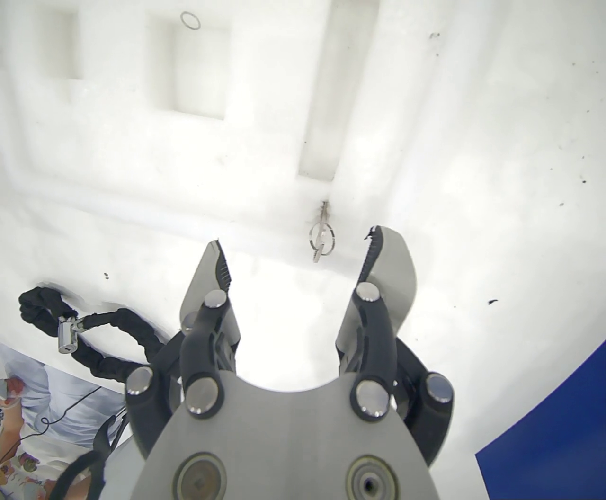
Say the depth of the spot at (x=363, y=295). (in m) Roughly is fine. Leave out the unit.
Answer: 0.08
How far off is the foam block at (x=142, y=142) from whoever took this picture? (in m) Roughly is fine. Leave out the unit.
Answer: 0.14
In this photo, does the spot at (x=497, y=89) lie less than 0.07 m from the point the shot was taken from? (yes/no)
Answer: No.
So how far away from us is the spot at (x=335, y=14) in this picture? (in m) Roughly is fine. Leave out the unit.
Answer: 0.10
I need to know which is nearer the camera, the spot at (x=120, y=342) or the spot at (x=366, y=221).
Answer: spot at (x=366, y=221)
Estimate depth: the spot at (x=96, y=28). (in m) Roughly is fine. Leave out the unit.
Answer: 0.12
the depth at the spot at (x=107, y=75)? (in m) Roughly is fine. Leave out the unit.
Answer: 0.13
